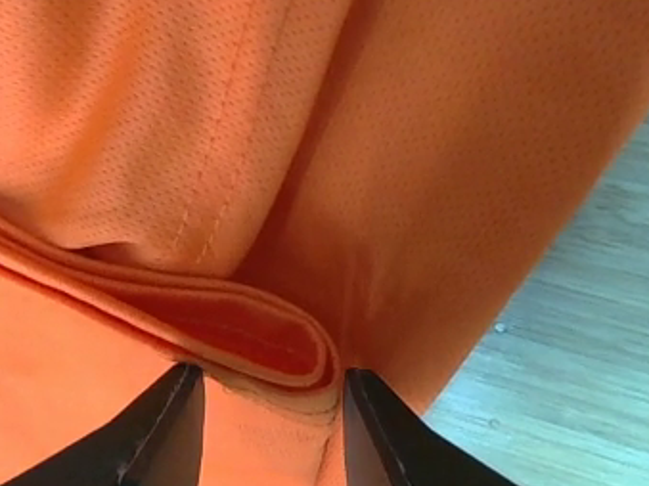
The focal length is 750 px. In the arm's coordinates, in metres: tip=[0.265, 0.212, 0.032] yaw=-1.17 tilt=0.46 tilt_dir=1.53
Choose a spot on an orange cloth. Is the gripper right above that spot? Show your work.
Orange cloth: pixel (242, 341)
Spot straight below the gripper: (268, 382)
Error right in the image ≈ -0.006 m
Error up in the image ≈ 0.007 m
Image right, in the arm's axes = (cos(yaw), sin(yaw)) = (cos(-1.17), sin(-1.17)) = (0.390, -0.921)
Image up, in the arm's axes = (-sin(yaw), cos(yaw)) = (0.921, 0.390)
Move = error right × image right + error up × image up = -0.006 × (0.390, -0.921) + 0.007 × (0.921, 0.390) = (0.004, 0.008) m
Goal = tip + move = (0.265, 0.212) + (0.004, 0.008) = (0.269, 0.220) m
Distance to move = √(0.004² + 0.008²) = 0.009 m
Lined up (within 0.02 m)? 0.009 < 0.02, so yes
